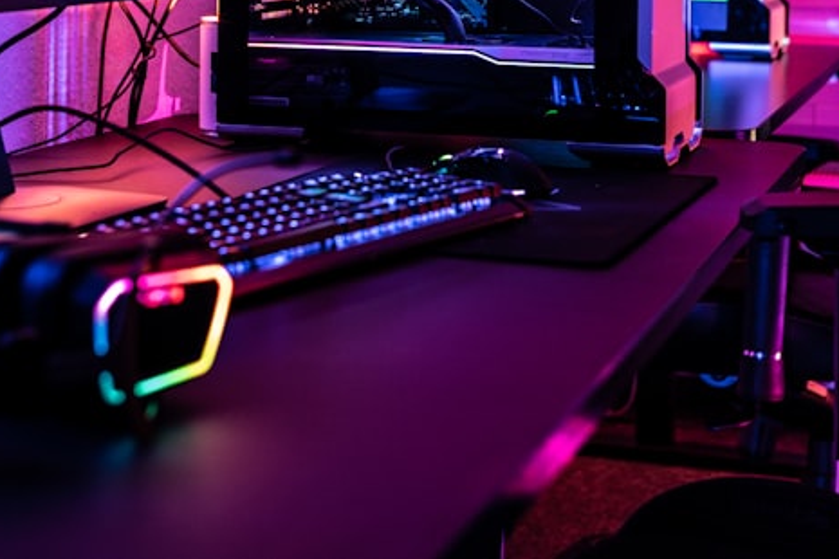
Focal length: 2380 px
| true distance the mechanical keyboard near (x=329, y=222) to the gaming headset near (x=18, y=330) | 0.42 m. |
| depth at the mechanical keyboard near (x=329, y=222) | 1.89 m. |
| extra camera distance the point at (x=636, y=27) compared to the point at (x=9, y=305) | 0.85 m. |
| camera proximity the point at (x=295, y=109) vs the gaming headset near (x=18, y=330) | The gaming headset near (x=18, y=330). |
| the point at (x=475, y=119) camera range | 2.44 m. |
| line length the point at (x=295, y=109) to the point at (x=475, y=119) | 0.19 m. |
